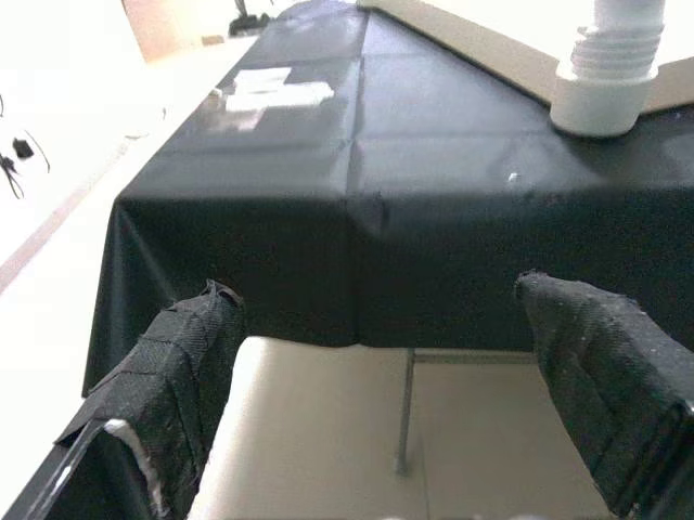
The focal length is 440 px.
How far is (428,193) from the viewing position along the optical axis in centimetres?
26.2

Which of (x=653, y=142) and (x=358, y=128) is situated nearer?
(x=653, y=142)

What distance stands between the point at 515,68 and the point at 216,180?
26.2 centimetres

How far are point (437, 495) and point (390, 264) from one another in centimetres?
65.3

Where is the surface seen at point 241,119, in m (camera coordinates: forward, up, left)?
(0.373, 0.120, 0.093)

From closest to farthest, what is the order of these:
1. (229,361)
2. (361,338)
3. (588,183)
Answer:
(229,361) → (588,183) → (361,338)

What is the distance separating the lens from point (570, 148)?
285mm

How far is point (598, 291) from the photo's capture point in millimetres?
82

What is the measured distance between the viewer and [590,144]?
0.287 meters

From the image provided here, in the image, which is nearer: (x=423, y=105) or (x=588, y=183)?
(x=588, y=183)

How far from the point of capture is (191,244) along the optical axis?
290mm

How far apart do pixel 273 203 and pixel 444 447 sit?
715 millimetres

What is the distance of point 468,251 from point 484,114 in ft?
0.448

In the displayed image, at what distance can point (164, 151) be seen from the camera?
13.20 inches

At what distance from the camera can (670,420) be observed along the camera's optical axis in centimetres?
6.0

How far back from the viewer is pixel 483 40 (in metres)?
0.407

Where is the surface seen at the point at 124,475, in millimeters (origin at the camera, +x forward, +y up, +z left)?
(60, -29, 31)

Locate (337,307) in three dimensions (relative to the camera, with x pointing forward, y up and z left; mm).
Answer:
(295, -31, 9)

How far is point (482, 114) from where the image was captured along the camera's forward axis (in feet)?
1.122

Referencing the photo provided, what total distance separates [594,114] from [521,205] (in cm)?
9.2

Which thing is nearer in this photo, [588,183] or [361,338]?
[588,183]

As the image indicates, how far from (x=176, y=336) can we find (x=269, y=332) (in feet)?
0.809

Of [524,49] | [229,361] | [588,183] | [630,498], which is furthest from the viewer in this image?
[524,49]
